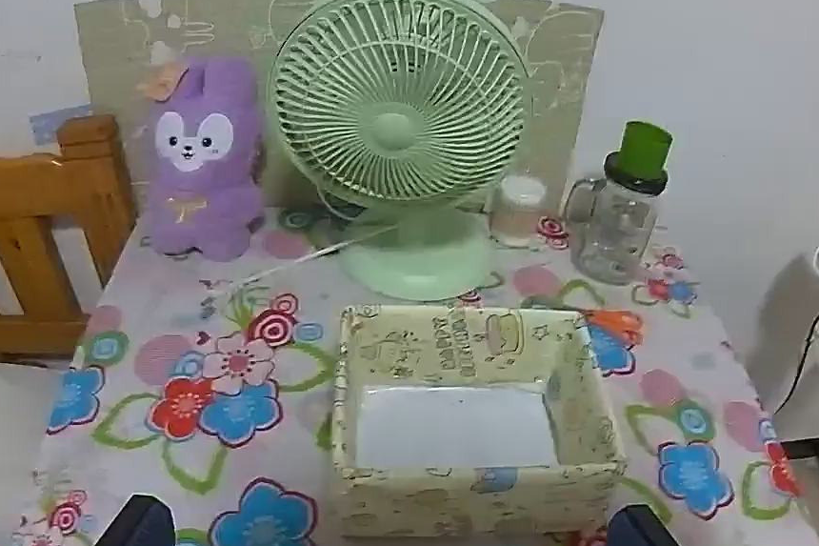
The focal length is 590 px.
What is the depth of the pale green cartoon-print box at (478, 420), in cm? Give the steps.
Actual size ≈ 17.7 cm
Opposite edges: (477, 533), (480, 308)
Size in the image = √((480 - 477)² + (533 - 308)²) = 225 px
Distance from the camera = focal length · actual size / size in the image = 590 · 17.7 / 225 = 46.4 cm
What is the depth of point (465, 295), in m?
0.626
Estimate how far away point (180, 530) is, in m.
0.420
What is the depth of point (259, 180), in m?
0.705
